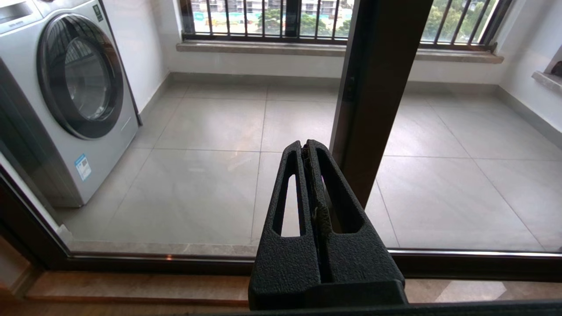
Input: Depth-wise, which is further back, the washing machine at (65,96) or point (242,70)?
[a] the washing machine at (65,96)
[b] point (242,70)
Output: b
Input: how far is it point (102,199) to point (242,70)
[a] 4 feet
[b] 3 feet
[c] 2 feet
[d] 7 feet
Output: a
Input: If I drew a straight line from point (70,143) to point (519,165), how long would it be?
[a] 11 feet
[b] 5 feet
[c] 16 feet
[d] 7 feet
Output: d
Input: Could you figure out which of point (102,199) and point (70,143) is farther away?
[a] point (102,199)
[b] point (70,143)
Output: a
